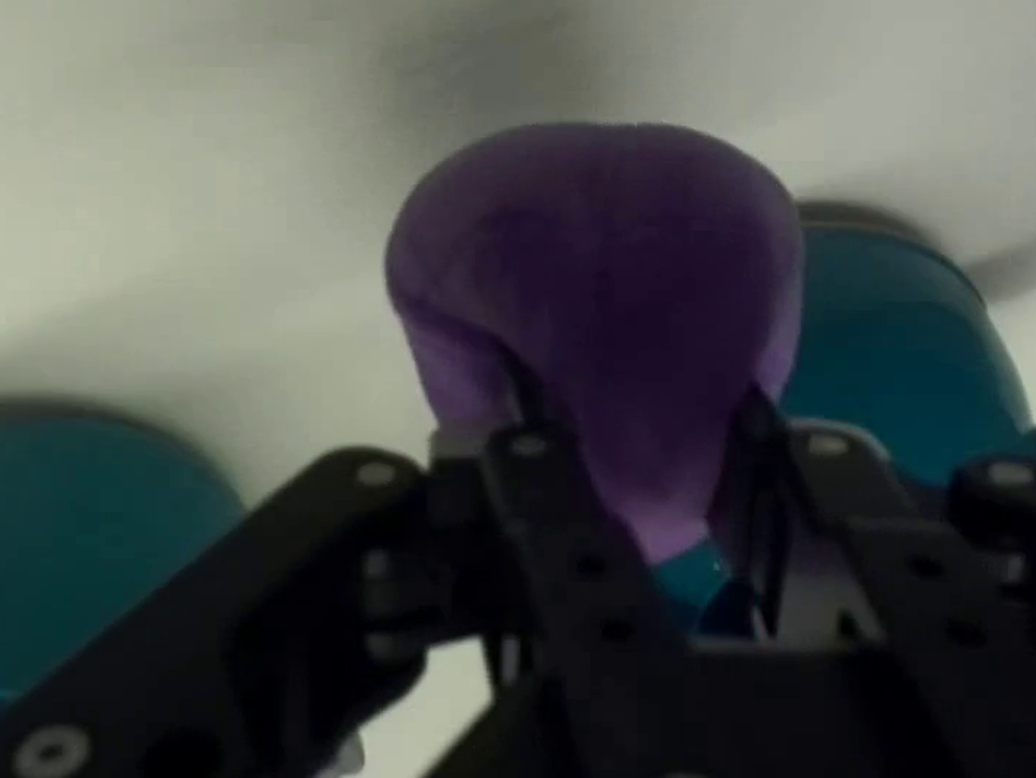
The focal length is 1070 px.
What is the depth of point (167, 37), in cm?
20.6
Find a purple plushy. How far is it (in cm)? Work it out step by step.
Location: (595, 239)
Edge pixels: (406, 200), (749, 384)
Size in pixels = sqrt((749 - 406)**2 + (384 - 200)**2) = 389 px
Actual size ~ 5.7 cm
Distance from the camera = focal length * actual size / size in pixels = 1070 * 5.7 / 389 = 15.7 cm
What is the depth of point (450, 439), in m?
0.141
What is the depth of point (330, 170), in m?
0.232
